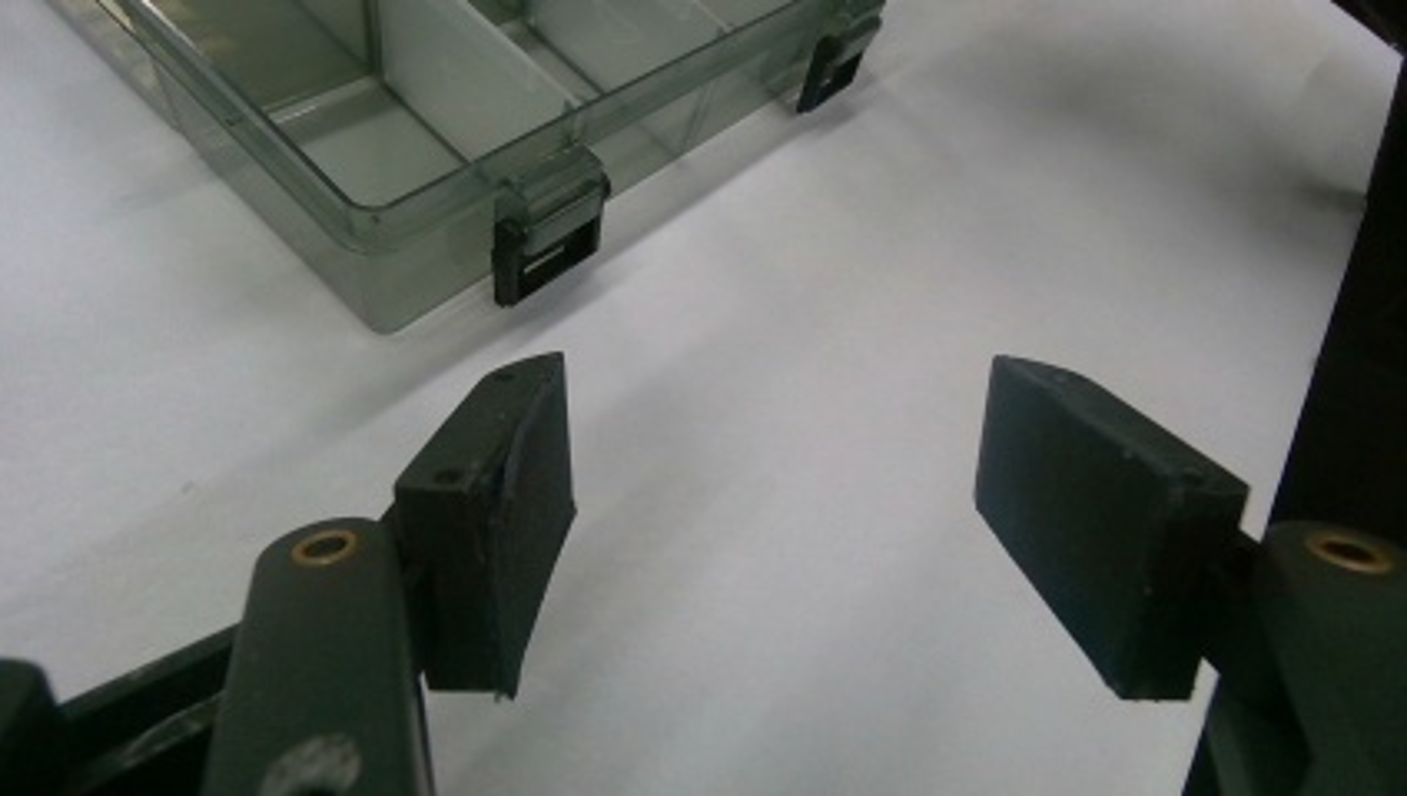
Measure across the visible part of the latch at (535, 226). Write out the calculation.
Physical size ~ 2.9 cm
Endpoints: (491, 255), (609, 181)
Size in the image = sqrt((609 - 491)**2 + (255 - 181)**2) = 139 px
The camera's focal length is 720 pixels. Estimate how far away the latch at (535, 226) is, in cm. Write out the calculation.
Depth = focal length * physical size / size in the image = 720 * 2.9 / 139 = 15.0 cm
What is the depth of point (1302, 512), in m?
0.217
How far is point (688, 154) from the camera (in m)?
0.202
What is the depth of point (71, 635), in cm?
11.2
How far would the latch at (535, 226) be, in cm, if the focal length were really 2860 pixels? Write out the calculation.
Depth = focal length * physical size / size in the image = 2860 * 2.9 / 139 = 59.7 cm
